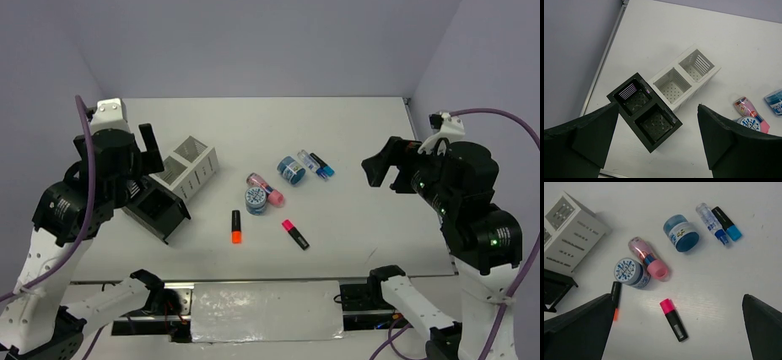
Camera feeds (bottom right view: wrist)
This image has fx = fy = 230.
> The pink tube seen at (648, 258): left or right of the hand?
left
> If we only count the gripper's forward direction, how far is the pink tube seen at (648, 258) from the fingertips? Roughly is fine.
about 31 cm
